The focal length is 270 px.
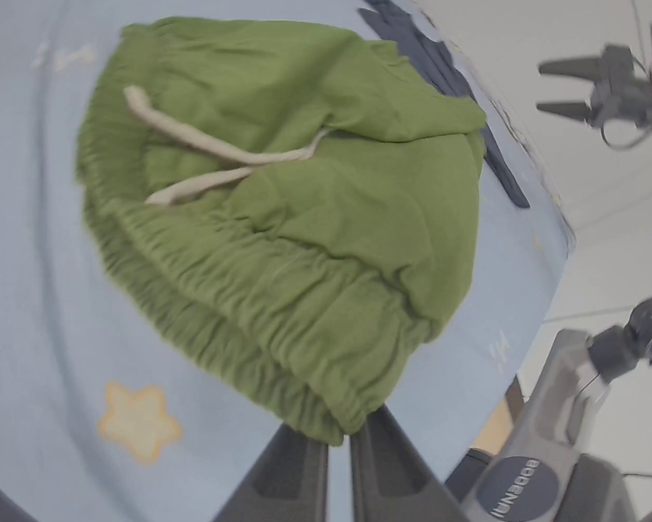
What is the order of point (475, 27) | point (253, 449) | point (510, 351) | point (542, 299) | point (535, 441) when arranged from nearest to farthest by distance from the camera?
point (253, 449) < point (535, 441) < point (510, 351) < point (542, 299) < point (475, 27)

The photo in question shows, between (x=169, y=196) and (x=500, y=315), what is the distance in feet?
1.07

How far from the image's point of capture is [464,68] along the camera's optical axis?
27.58 inches

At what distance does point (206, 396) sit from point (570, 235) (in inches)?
36.85

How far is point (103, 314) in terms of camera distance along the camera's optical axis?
0.339 feet

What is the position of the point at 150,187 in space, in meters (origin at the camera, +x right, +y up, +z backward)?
(-0.083, 0.034, -0.111)

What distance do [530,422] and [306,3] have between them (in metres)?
0.65

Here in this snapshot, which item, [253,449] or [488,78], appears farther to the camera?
[488,78]

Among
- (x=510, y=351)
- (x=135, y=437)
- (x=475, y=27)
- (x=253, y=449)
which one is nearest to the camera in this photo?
(x=135, y=437)

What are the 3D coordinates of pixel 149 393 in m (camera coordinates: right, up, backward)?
(-0.081, -0.060, -0.103)

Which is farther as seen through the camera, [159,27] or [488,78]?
[488,78]

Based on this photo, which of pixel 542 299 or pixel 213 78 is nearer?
pixel 213 78

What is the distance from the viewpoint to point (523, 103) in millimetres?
656

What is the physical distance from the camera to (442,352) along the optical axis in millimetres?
202

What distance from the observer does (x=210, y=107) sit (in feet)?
0.37

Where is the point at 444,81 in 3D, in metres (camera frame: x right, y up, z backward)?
(0.248, 0.379, -0.472)

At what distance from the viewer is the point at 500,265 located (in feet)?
1.01

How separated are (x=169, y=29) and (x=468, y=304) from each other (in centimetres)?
33.1

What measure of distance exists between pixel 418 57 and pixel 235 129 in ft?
1.68

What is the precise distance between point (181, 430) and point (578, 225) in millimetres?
1000

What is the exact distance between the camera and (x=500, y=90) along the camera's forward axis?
0.70m

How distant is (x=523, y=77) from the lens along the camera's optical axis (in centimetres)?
62.4

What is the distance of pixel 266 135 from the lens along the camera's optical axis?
0.14 m
